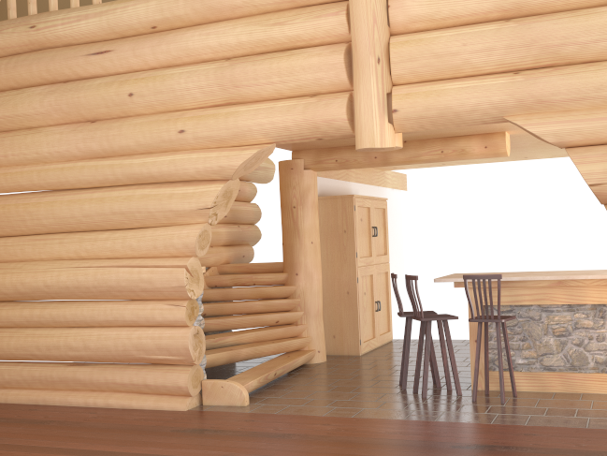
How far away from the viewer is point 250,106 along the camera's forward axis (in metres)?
8.52

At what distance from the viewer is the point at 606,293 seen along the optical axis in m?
8.80

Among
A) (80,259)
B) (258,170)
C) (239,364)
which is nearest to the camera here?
(80,259)

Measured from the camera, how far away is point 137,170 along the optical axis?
8970mm

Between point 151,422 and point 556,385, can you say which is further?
point 556,385

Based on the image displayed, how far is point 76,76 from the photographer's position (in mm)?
9391

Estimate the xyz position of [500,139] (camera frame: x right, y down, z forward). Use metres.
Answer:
(2.54, -1.13, 10.81)

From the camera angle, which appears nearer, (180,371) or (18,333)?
(180,371)

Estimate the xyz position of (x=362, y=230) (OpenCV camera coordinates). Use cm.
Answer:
(91, 5, 1284)

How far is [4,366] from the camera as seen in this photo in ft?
31.8

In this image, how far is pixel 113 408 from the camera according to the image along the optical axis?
29.4 feet

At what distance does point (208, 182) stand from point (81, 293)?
1.94 m

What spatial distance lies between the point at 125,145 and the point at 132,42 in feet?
3.69

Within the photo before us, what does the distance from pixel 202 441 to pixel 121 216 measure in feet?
9.64

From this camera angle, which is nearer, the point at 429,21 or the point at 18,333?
the point at 429,21

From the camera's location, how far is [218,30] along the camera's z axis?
8669mm

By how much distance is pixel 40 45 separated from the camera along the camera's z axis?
31.4 ft

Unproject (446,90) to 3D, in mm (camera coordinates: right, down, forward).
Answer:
(1315, -1264, 7737)

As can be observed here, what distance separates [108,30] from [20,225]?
2.49 metres

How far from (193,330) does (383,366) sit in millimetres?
3433

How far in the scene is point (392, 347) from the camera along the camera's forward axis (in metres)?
13.1

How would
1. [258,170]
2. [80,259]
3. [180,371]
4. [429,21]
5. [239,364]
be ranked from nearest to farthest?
[429,21]
[180,371]
[80,259]
[239,364]
[258,170]

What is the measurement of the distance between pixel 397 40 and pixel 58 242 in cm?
445
